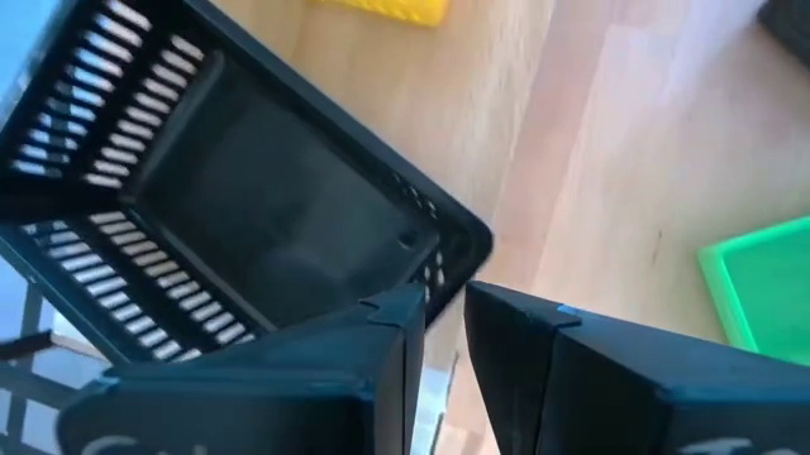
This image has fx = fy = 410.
Relative to the gripper, how far over to the left or right is the black basket at (215,212)?
left 10.3 centimetres
If the gripper moves 4 centimetres in the direction it points, is it still short of the black basket at (215,212), or not?
yep
